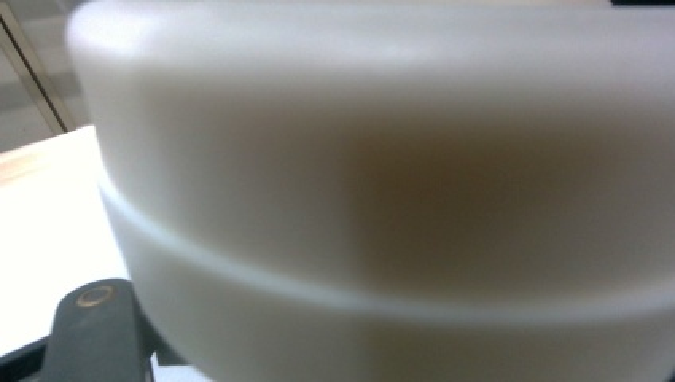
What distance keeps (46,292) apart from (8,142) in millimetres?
1288

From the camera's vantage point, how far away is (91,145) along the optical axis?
0.936 ft

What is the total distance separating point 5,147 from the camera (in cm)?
105.7

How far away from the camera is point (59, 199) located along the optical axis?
19.6 cm

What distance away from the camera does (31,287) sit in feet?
0.491

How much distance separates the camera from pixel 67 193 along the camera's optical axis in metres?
0.201

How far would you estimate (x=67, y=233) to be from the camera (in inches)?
6.90

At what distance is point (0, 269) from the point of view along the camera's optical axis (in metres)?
0.157

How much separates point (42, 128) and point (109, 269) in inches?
51.17

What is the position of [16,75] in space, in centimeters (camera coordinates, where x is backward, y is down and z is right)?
(-101.1, -34.1, -94.4)

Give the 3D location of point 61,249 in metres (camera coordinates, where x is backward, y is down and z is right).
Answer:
(-0.166, 0.028, -0.134)

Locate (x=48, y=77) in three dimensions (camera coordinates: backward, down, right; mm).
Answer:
(-1068, -356, -901)

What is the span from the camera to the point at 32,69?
1.031 meters

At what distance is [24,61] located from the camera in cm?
100.9
